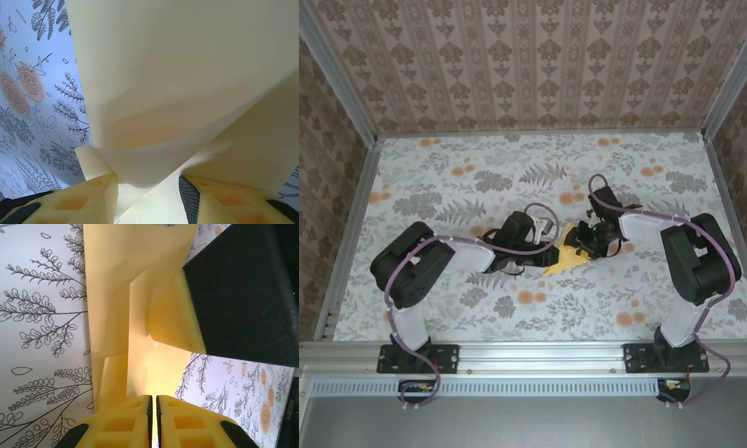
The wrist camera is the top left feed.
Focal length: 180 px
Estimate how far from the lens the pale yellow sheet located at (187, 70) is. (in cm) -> 6.4 cm
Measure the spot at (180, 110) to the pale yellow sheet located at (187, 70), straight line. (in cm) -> 1.7 cm
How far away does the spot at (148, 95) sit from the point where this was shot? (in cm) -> 7.8 cm
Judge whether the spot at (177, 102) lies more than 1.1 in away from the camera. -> Yes
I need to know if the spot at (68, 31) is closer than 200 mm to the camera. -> Yes
